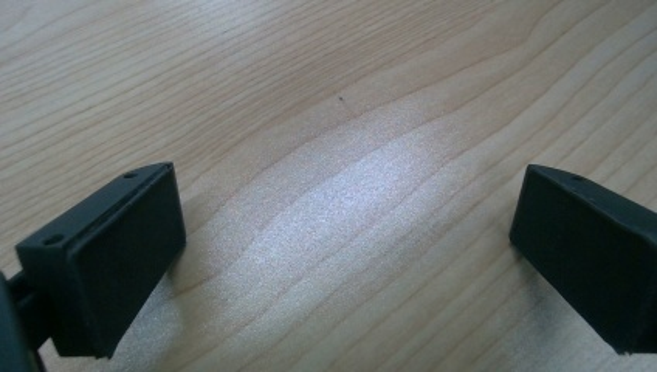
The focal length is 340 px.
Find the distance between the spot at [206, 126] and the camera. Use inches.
4.3 inches
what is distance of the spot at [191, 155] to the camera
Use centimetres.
10.5 centimetres
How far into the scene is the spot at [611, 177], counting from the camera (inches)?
4.2 inches
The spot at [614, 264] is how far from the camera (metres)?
0.061 metres
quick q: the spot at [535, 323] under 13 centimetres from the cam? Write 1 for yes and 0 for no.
1
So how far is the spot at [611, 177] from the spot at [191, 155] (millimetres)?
134 millimetres
